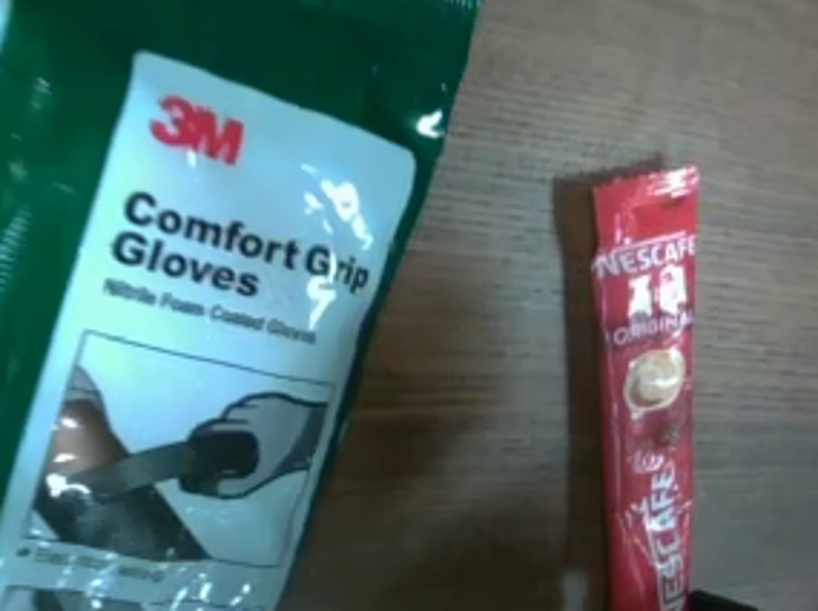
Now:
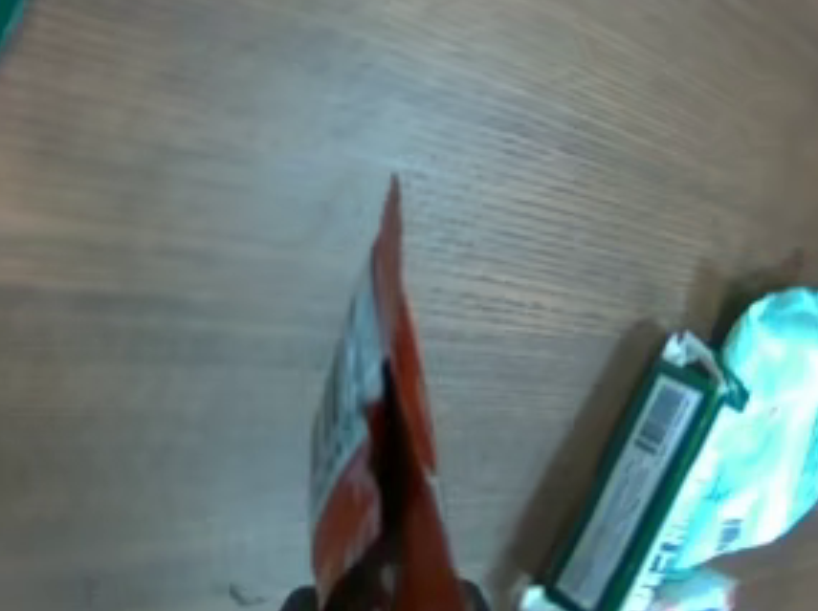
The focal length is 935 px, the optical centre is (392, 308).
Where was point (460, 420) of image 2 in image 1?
[777, 505]
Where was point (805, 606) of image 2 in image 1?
out of view
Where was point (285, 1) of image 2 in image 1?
[611, 156]
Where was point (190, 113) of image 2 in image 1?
[543, 259]
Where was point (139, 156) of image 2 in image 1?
[506, 299]
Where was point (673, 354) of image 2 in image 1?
out of view
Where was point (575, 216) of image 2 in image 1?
out of view
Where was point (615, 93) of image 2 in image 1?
out of view
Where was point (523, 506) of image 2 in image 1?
out of view
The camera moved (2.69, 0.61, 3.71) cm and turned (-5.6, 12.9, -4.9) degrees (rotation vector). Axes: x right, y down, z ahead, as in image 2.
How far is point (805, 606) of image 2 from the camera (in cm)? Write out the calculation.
Match in image 1: out of view, so can't triangulate
Estimated depth ≈ 54.1 cm
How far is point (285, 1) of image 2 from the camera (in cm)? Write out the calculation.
Match in image 1: (611, 156)
Lens distortion: small
With the camera's turn undone = (611, 156) rotated by (5.6, -12.9, 4.9) degrees = (415, 76)
Disparity in x = 415 - 285 = 130 px
Pixels from centre = 415 - 392 = 23 px
Depth = (focal length × move right - pixels from centre × move ahead) / disparity = (935 × 2.69 - 23 × 3.71) / 130 = (2515.15 - 85.33) / 130 = 2429.82 / 130 = 18.7 cm
